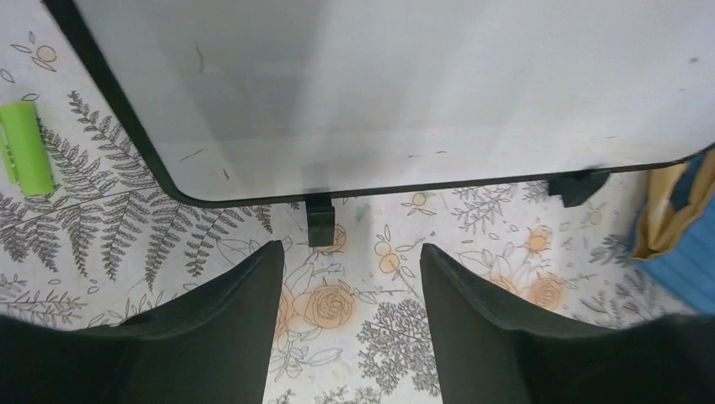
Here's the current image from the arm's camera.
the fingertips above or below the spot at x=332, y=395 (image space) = above
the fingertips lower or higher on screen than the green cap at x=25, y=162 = lower
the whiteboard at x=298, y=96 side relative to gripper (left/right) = left
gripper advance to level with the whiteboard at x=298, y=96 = 2.2 cm
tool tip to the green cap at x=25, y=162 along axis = 3.7 cm
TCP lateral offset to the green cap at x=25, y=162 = left 14.8 cm
